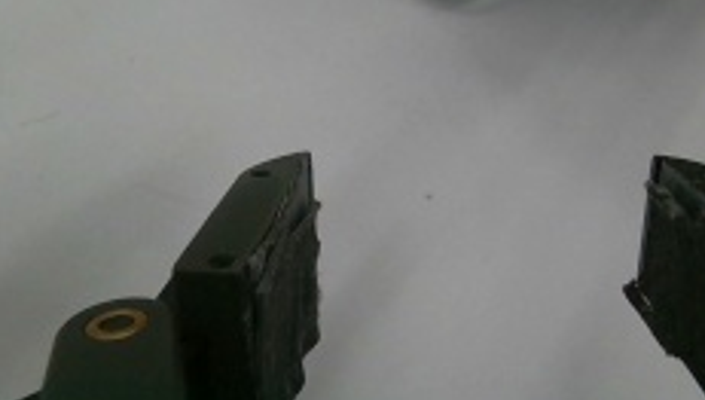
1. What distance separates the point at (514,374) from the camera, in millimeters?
151
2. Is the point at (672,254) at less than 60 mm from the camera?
no
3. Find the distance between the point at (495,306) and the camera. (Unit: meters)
0.157
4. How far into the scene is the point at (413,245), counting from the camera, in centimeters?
16.0
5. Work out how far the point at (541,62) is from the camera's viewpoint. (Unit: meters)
0.196
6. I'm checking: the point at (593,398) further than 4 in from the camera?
yes
